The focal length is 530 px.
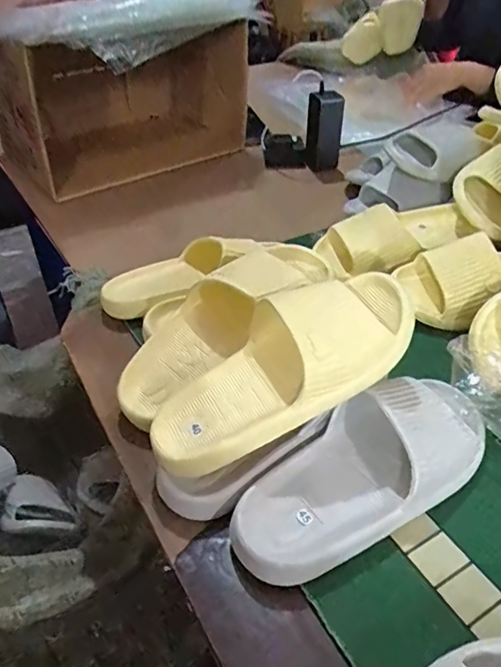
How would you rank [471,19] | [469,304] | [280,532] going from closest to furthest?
1. [280,532]
2. [469,304]
3. [471,19]

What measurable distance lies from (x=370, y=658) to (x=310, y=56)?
5.819 feet

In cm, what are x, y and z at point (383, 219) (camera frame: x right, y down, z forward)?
(17.2, -14.8, 68.4)

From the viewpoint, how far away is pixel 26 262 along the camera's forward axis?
8.763 ft

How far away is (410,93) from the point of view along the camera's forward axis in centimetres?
132.4

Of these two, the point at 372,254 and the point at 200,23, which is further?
the point at 200,23

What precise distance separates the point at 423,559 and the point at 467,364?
17.3 cm

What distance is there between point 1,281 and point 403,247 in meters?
2.057

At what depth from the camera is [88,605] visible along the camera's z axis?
0.565 m

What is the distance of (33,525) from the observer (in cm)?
75.3

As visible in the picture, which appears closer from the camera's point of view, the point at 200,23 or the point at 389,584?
the point at 389,584

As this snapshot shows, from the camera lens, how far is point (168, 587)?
23.93 inches

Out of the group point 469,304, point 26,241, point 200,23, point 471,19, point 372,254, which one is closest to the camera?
point 469,304

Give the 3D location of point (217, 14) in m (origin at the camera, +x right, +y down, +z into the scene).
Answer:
(-0.059, -0.562, 0.932)

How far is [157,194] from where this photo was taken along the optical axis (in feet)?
3.379

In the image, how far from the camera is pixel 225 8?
0.934 metres

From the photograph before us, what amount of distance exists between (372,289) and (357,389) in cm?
10.2

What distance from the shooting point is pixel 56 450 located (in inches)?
36.84

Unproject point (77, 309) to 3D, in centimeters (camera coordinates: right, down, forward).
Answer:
(-23.0, -3.2, 70.3)

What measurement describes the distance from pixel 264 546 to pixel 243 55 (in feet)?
3.011

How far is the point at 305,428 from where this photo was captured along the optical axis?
466 mm

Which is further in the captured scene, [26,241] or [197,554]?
[26,241]

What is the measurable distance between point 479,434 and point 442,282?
8.16 inches
